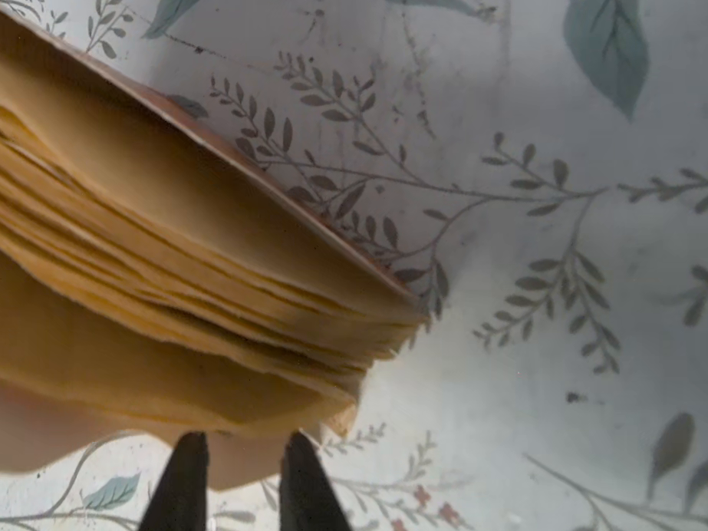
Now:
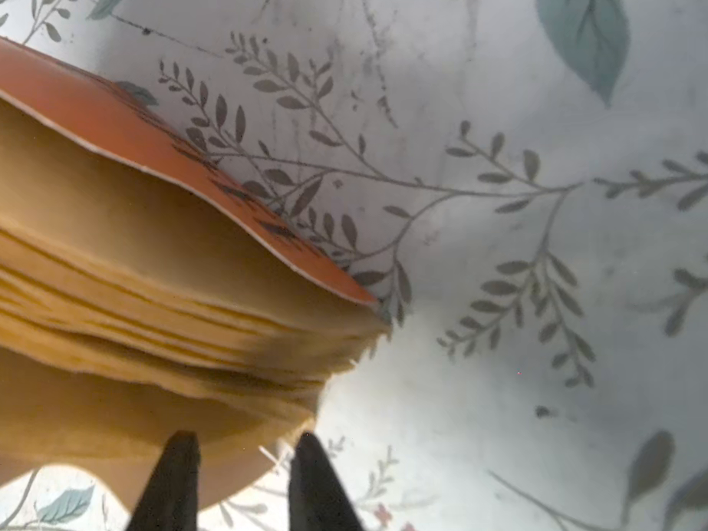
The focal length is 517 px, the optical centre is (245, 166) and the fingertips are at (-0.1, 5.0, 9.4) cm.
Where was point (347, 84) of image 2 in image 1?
[388, 99]
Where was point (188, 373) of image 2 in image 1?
[255, 349]
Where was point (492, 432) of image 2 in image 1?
[525, 416]
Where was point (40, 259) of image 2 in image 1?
[144, 237]
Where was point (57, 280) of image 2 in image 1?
[156, 256]
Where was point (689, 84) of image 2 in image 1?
[704, 101]
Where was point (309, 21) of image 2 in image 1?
[353, 42]
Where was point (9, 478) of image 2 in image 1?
[98, 436]
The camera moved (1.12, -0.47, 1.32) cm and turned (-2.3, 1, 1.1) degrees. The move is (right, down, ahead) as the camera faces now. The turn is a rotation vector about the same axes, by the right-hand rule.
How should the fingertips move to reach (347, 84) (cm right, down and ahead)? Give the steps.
Same point in image 1: (388, 99)
Lens distortion: small
Without the rotation = (388, 99) rotated by (2.3, -1, -1.1) degrees = (378, 75)
Parallax in x = 378 - 347 = 31 px
Pixels from centre = 378 - 245 = 133 px
Depth = (focal length · move right - pixels from centre · move ahead) / parallax = (517 · 1.12 - 133 · 1.32) / 31 = (579.04 - 175.56) / 31 = 403.48 / 31 = 13.0 cm
Right of the camera = (x - centre x) · depth / focal length = (347 - 245) · 13.0 / 517 = 2.6 cm
Down from the camera = (y - centre y) · depth / focal length = (84 - 166) · 13.0 / 517 = -2.1 cm
Offset = (right, down, depth) - fingertips = (2.6, -2.1, 13.0) - (-0.1, 5.0, 9.4) = (2.7, -7.1, 3.6) cm
Would the fingertips close on that exact spot? no
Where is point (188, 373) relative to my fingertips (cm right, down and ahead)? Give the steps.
Same point in image 1: (255, 349)
Lens distortion: small
Without the rotation = (255, 349) rotated by (2.3, -1, -1.1) degrees = (249, 326)
Parallax in x = 249 - 188 = 61 px
Pixels from centre = 249 - 245 = 4 px
Depth = (focal length · move right - pixels from centre · move ahead) / parallax = (517 · 1.12 - 4 · 1.32) / 61 = (579.04 - 5.28) / 61 = 573.76 / 61 = 9.4 cm
Right of the camera ≈ -1.0 cm
Down from the camera ≈ 3.5 cm
Offset = (right, down, depth) - fingertips = (-1.0, 3.5, 9.4) - (-0.1, 5.0, 9.4) = (-0.9, -1.5, 0.0) cm
Would the fingertips close on that exact spot? maybe
